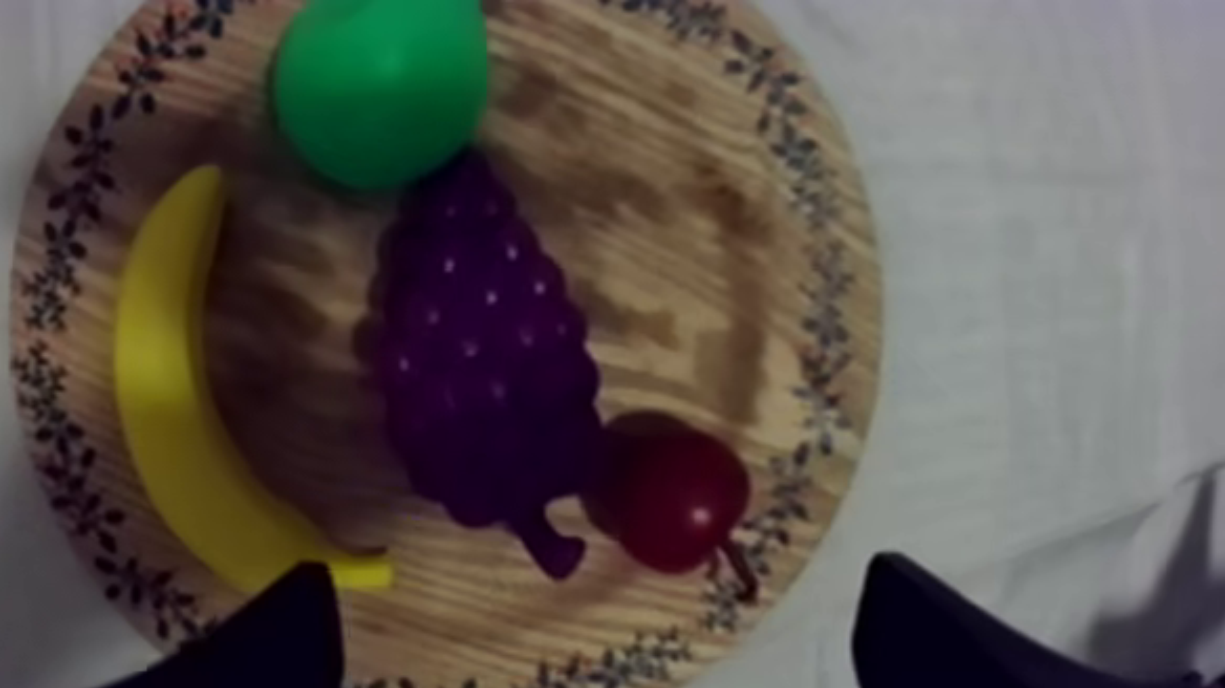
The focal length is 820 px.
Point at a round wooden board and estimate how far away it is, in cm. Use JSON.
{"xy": [718, 229], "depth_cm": 29.1}
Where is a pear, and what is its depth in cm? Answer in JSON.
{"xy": [384, 87], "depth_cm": 20.9}
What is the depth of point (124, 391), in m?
0.225
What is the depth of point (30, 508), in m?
0.259
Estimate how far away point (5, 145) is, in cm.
23.5
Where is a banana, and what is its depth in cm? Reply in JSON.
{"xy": [173, 399], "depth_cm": 23.1}
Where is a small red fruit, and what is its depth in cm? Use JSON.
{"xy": [672, 493], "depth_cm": 25.9}
